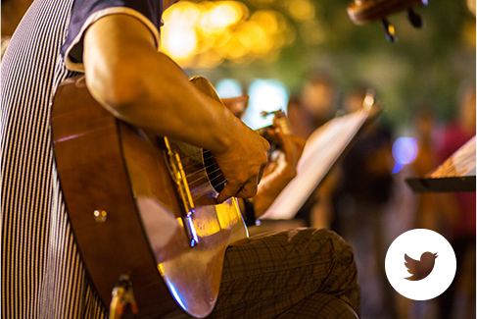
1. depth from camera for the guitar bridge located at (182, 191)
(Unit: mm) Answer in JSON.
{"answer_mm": 1045}
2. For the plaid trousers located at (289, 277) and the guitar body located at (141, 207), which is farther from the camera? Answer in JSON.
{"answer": "plaid trousers"}
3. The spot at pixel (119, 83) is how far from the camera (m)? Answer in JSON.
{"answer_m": 0.917}
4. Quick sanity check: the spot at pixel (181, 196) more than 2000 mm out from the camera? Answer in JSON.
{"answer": false}
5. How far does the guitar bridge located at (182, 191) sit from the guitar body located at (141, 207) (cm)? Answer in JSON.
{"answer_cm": 9.2}
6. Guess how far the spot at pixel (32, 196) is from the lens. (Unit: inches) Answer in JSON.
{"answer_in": 40.8}
